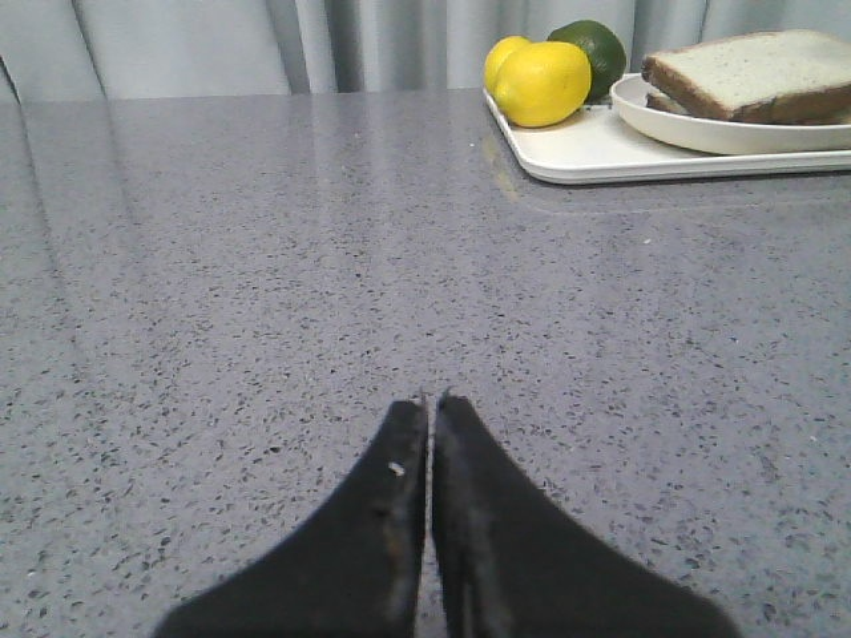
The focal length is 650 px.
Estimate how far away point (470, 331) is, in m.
0.264
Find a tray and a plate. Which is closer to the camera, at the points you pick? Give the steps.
Tray: pixel (589, 149), depth ≈ 47.3 cm
Plate: pixel (710, 136), depth ≈ 41.9 cm
Depths: 41.9 < 47.3
Closer: plate
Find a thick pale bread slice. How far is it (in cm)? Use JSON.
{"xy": [773, 76], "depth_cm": 44.5}
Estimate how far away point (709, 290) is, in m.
0.281
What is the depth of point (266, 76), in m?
0.667
